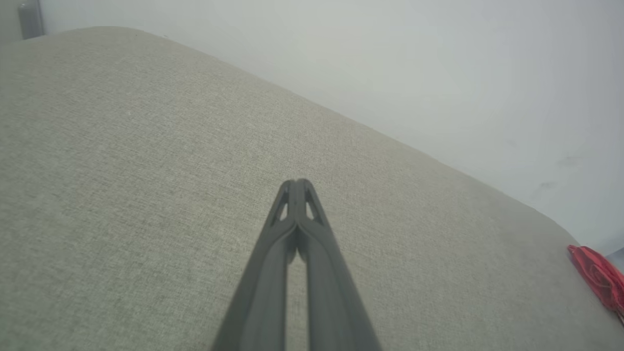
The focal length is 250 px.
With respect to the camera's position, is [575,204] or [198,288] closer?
[198,288]

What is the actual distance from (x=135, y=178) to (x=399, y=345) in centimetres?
25.4

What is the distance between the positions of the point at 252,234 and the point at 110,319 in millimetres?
104

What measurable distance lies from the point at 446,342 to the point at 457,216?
0.625ft

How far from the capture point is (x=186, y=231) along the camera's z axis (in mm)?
189

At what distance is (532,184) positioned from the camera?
0.739 metres

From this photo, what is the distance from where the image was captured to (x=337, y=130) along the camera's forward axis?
1.339 feet

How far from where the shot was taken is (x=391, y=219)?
293 millimetres

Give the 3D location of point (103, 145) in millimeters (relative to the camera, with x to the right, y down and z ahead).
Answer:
(-182, -26, 208)

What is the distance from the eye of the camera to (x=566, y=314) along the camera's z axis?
0.316 meters

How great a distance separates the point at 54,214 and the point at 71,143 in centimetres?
7.0

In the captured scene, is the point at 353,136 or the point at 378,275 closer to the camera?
the point at 378,275

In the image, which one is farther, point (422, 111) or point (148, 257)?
point (422, 111)

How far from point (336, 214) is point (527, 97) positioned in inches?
25.26

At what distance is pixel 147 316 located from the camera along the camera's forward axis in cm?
14.9

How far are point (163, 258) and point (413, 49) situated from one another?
61.1 cm

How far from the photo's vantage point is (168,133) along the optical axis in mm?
247

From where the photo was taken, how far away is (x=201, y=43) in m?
0.588

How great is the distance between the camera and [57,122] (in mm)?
204

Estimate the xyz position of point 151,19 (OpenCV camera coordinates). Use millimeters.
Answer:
(-384, -375, 564)

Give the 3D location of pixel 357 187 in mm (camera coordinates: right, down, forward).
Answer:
(56, 14, 310)

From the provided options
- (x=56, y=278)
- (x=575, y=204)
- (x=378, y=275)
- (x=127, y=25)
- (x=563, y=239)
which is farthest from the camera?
(x=575, y=204)

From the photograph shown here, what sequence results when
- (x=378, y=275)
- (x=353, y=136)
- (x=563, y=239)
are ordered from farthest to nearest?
1. (x=563, y=239)
2. (x=353, y=136)
3. (x=378, y=275)
